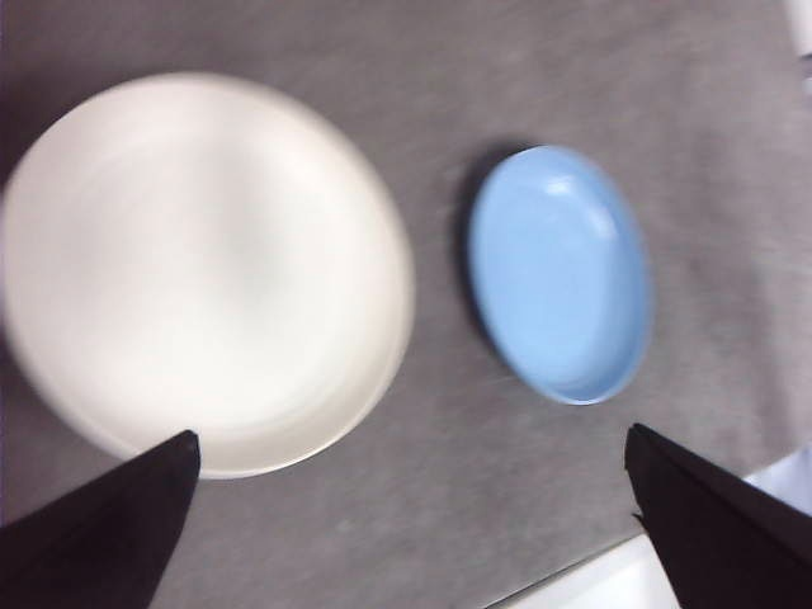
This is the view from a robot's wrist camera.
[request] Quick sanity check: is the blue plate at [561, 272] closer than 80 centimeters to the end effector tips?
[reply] Yes.
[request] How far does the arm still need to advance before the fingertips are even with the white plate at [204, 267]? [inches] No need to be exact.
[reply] Still 7 inches.
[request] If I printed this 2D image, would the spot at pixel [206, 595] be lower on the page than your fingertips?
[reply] Yes.
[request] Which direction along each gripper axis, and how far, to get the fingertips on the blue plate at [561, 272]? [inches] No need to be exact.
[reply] Shift 5 inches to the right, 3 inches down and 13 inches forward.
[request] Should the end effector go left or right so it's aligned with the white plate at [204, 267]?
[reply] Left, judging by the image.
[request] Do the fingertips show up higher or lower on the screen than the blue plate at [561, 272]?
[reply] The fingertips are lower in the camera image.
